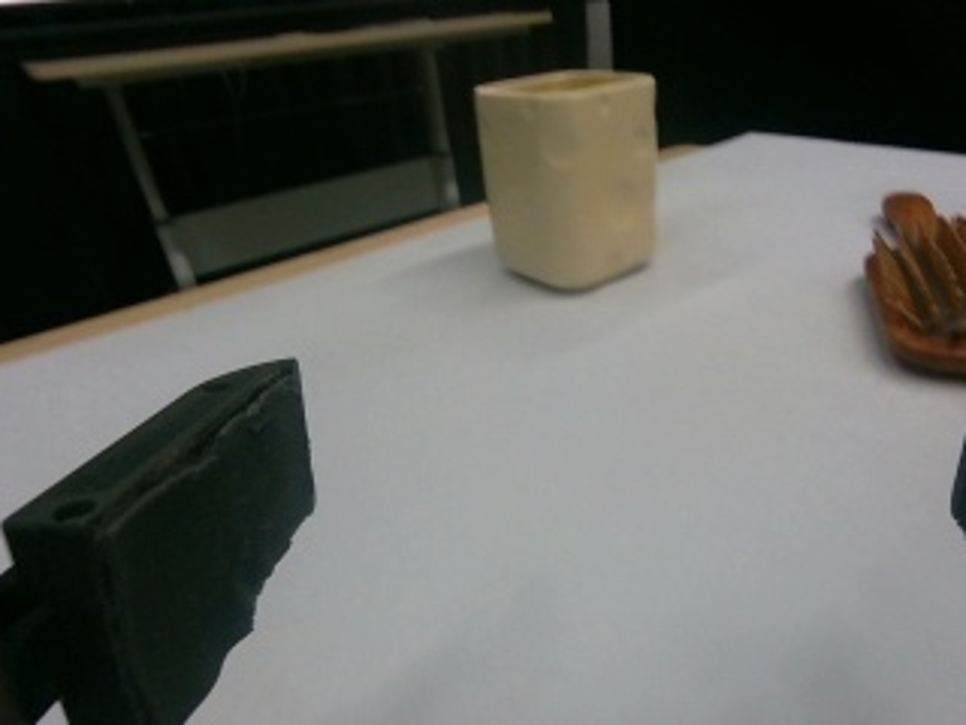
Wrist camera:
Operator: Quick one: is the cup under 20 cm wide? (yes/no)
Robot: yes
